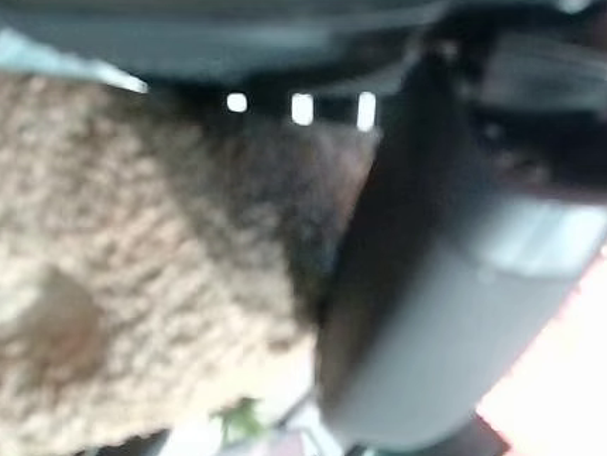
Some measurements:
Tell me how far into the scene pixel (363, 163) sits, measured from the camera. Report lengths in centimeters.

9.9 centimeters.

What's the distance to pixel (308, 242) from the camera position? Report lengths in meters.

0.089 meters.

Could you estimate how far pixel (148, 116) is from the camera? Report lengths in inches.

3.5 inches.

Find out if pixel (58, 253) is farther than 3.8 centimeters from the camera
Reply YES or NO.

YES.

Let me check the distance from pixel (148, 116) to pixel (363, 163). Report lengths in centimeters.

4.8 centimeters.

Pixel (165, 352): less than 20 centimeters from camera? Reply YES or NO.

YES.

